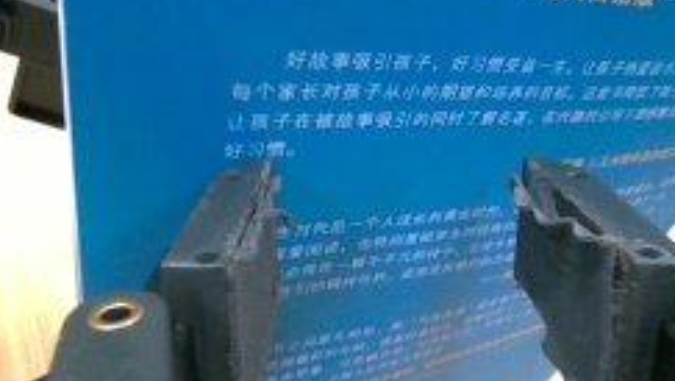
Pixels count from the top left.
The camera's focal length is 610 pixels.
> I want to know how far the back cover at pixel (454,6) is from the camera. Round it.
10 centimeters
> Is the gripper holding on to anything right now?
No, it looks open and empty.
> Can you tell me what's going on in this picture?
Two worn, dark gripper fingers are spread apart in front of a blue surface printed with lines of white Chinese text.
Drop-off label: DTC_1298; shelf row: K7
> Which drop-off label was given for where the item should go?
The drop-off label is DTC_1298.
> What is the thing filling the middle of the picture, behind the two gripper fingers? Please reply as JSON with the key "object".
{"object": "blue book cover with printed Chinese text"}
